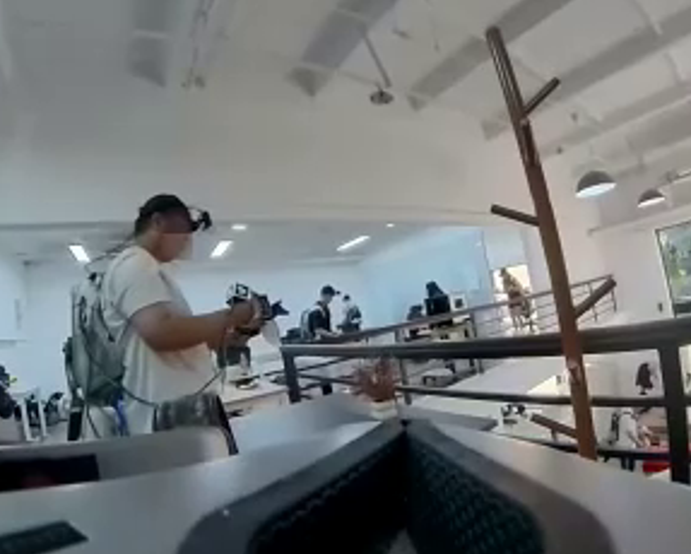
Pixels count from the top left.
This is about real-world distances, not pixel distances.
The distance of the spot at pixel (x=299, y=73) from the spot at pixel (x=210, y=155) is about 1.2 m.
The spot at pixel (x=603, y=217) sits 5.9 m from the camera.
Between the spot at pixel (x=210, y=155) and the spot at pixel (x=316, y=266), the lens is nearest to the spot at pixel (x=210, y=155).
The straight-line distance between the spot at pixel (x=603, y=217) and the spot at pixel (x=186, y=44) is 7.2 m.
